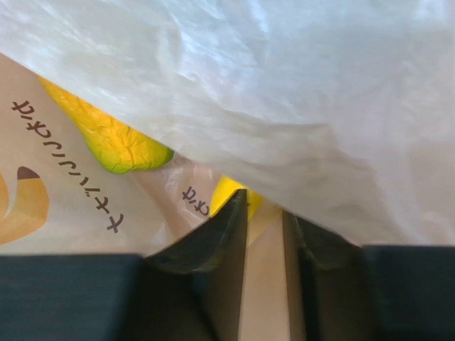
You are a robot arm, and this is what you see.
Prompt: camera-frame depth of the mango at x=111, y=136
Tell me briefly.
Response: Close to 15.9 centimetres.

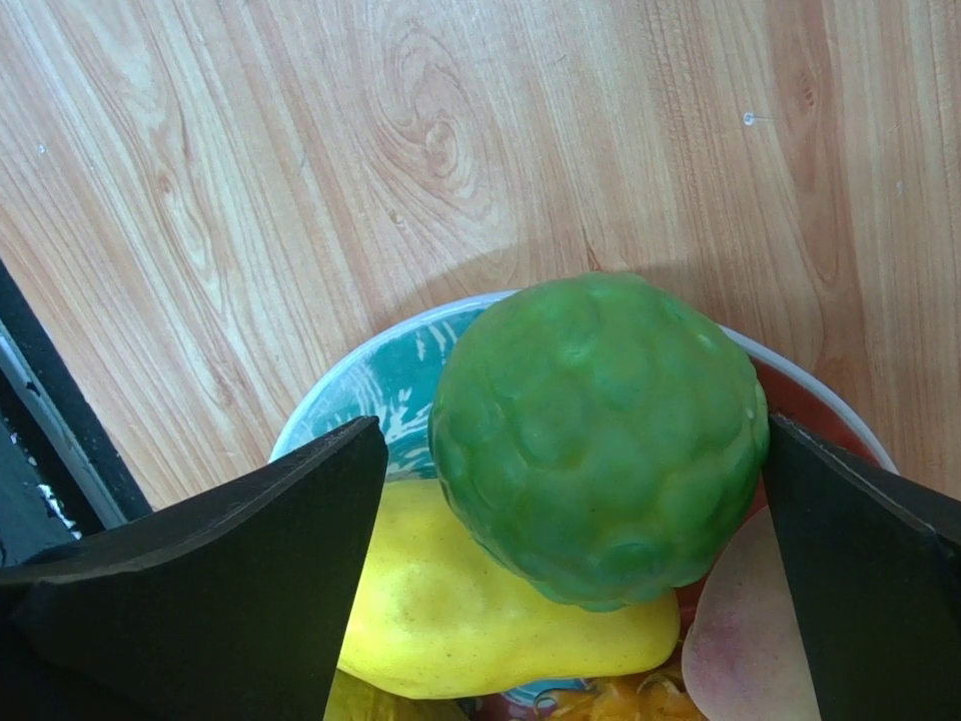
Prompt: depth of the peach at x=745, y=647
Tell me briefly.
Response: Close to 13.2 centimetres.

